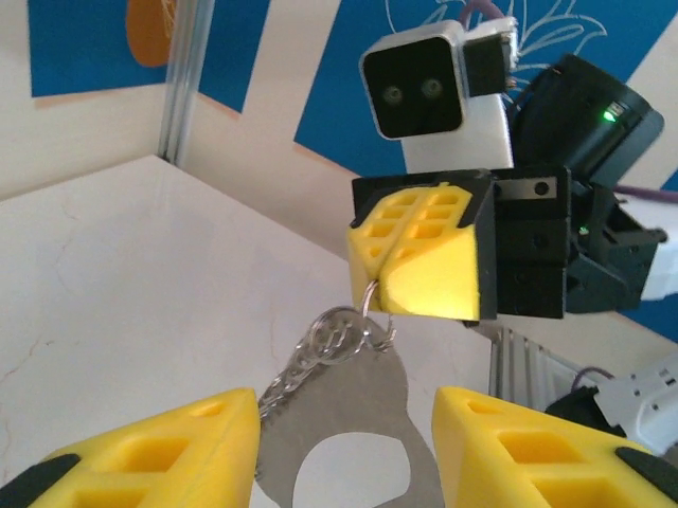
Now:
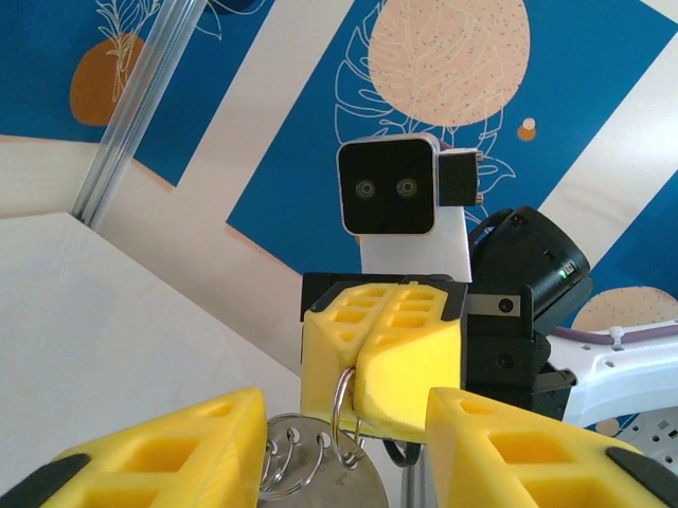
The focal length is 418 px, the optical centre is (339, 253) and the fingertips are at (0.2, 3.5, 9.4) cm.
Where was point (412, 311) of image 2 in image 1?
[434, 219]
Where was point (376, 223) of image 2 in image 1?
[411, 126]
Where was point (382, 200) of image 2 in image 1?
[412, 103]
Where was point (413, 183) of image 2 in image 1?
[438, 82]
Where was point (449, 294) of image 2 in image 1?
[473, 195]
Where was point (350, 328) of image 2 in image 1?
[379, 243]
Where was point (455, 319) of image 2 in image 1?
[469, 224]
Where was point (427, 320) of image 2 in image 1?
[444, 228]
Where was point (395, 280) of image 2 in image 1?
[429, 182]
